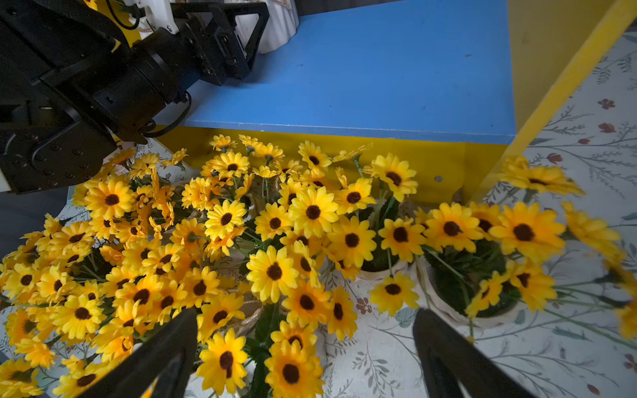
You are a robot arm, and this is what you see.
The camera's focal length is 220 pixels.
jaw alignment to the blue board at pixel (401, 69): 9.7cm right, 9.3cm up
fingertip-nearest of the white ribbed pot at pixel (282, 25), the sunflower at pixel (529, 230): the sunflower
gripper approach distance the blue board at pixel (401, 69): 20.9cm
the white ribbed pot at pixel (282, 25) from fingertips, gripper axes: 4.0cm left, 14.6cm up, 31.1cm forward
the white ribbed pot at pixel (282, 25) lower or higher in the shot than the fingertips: higher
